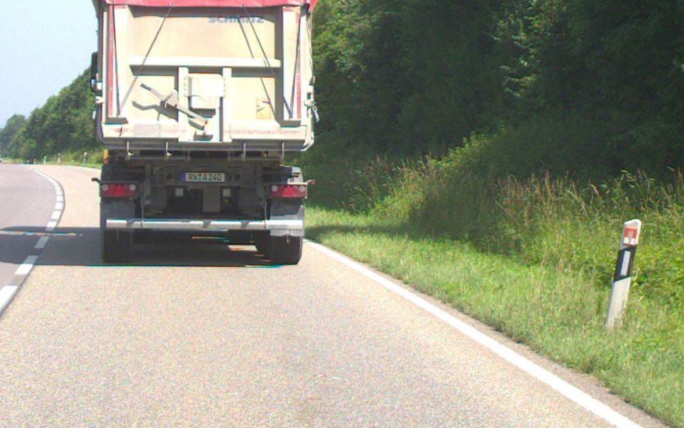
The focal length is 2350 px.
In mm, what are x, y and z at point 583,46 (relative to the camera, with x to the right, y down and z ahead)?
(4185, -2879, 40831)

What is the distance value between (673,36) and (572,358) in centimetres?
1812

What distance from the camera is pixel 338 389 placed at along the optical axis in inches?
563

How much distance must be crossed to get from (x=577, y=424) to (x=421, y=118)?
163 feet

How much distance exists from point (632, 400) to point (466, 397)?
99cm

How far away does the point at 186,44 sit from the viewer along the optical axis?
26.8 meters

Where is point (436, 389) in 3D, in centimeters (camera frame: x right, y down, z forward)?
(58, 107, 1440)

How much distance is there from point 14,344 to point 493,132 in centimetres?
3258

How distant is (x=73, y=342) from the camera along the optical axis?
1736cm

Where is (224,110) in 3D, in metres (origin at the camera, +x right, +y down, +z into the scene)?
(-1.33, -1.17, 26.58)

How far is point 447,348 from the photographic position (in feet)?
56.7

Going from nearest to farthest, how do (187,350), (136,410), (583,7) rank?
(136,410), (187,350), (583,7)

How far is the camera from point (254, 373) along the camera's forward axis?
50.0 feet

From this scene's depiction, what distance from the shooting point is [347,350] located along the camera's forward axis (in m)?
17.0

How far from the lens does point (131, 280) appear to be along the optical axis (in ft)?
80.3

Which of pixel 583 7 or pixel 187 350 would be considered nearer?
pixel 187 350

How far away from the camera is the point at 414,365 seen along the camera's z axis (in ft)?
52.2

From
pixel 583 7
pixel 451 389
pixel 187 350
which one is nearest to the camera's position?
pixel 451 389

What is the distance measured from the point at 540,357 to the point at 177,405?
4.03 meters

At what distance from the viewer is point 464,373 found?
15.4m

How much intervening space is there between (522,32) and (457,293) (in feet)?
71.8

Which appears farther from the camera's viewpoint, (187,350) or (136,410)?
(187,350)

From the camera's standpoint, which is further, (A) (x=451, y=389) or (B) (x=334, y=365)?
(B) (x=334, y=365)
